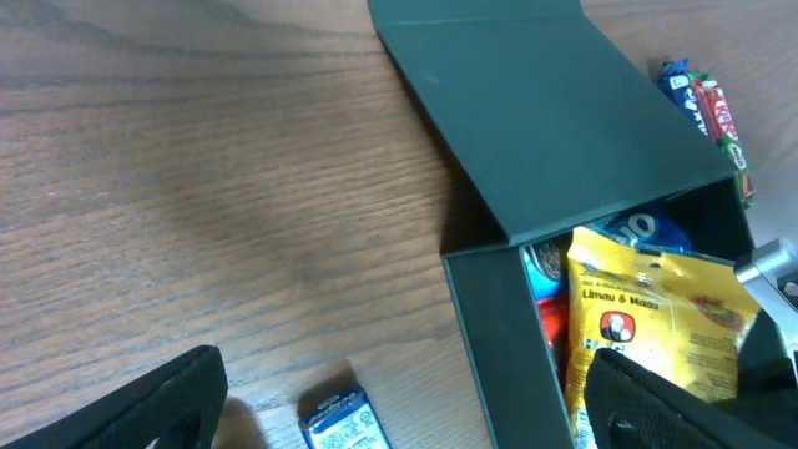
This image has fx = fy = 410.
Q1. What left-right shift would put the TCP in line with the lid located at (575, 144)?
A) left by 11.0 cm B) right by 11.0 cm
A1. B) right by 11.0 cm

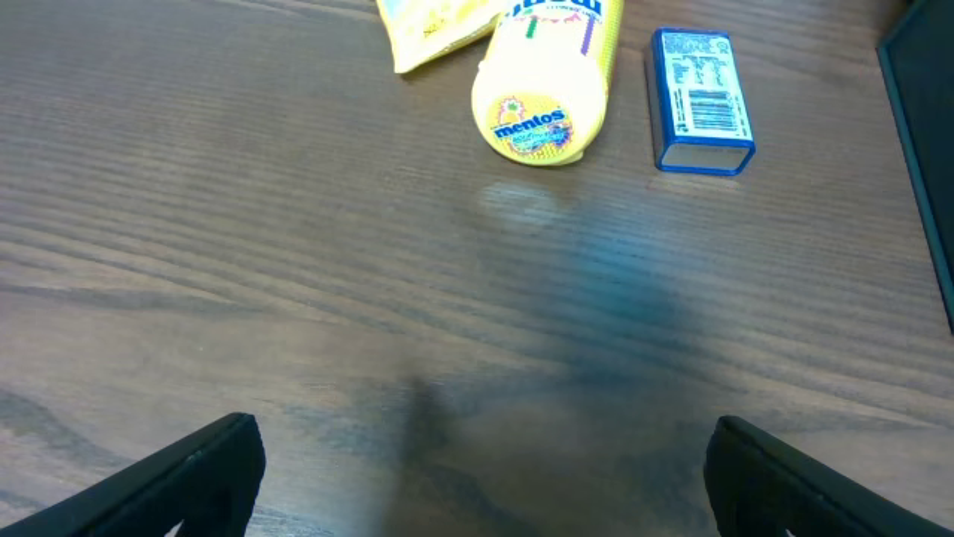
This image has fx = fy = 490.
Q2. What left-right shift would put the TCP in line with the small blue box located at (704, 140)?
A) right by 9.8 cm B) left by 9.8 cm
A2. A) right by 9.8 cm

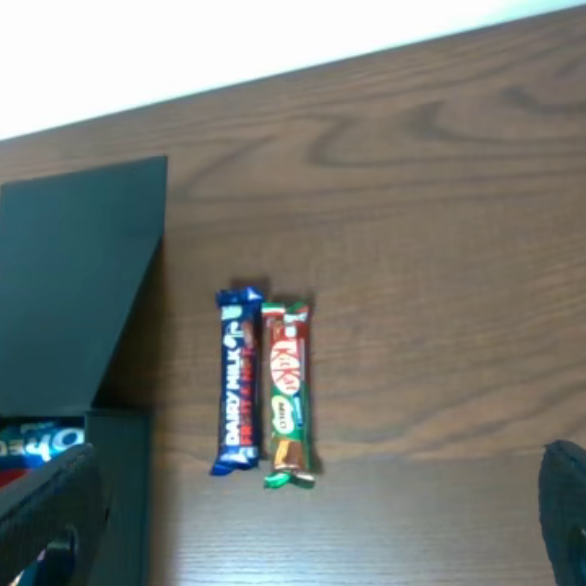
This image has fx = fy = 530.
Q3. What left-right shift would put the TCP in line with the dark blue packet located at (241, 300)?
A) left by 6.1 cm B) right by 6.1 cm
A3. A) left by 6.1 cm

